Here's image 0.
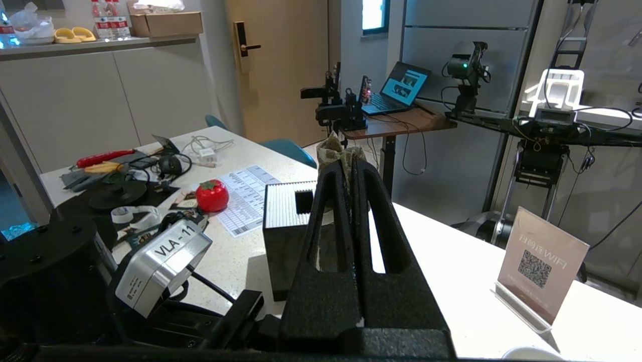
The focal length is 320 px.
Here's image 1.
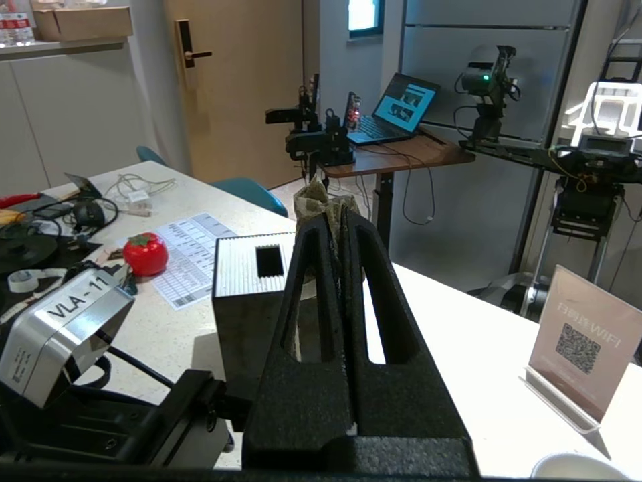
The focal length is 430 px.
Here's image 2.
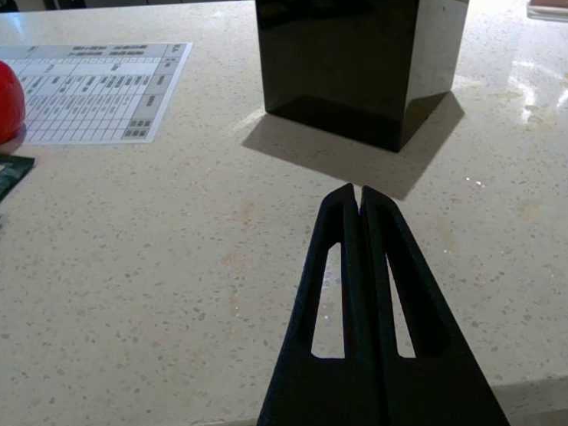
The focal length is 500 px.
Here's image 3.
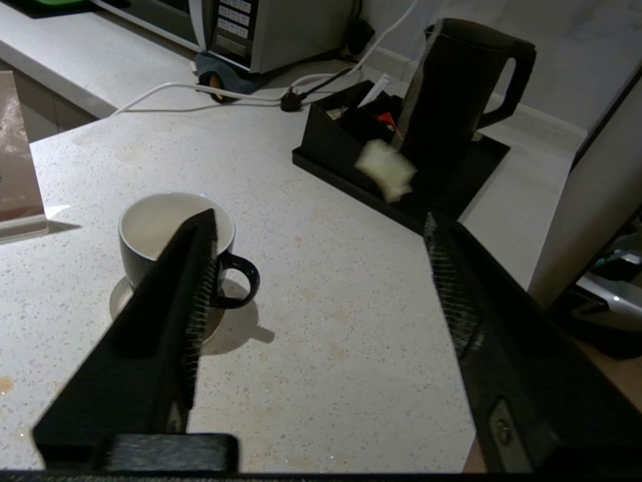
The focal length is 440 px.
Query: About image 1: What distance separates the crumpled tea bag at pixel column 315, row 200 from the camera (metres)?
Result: ~0.14 metres
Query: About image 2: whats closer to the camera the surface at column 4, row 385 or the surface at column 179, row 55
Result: the surface at column 4, row 385
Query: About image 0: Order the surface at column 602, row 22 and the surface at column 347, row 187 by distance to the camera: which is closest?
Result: the surface at column 347, row 187
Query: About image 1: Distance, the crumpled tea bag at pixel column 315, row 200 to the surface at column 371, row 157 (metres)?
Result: ~1.34 metres
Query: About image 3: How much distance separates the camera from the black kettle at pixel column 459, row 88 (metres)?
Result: ~0.67 metres
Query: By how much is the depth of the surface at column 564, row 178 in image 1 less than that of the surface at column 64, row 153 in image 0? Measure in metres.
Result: 0.54 metres
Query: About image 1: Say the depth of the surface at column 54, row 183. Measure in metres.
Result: ~1.96 metres
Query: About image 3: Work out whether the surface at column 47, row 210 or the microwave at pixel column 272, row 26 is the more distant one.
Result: the microwave at pixel column 272, row 26
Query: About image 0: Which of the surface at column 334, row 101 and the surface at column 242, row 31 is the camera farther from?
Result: the surface at column 242, row 31
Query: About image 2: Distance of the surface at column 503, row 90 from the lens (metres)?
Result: ~0.48 metres
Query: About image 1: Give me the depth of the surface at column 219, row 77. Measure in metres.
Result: ~2.51 metres
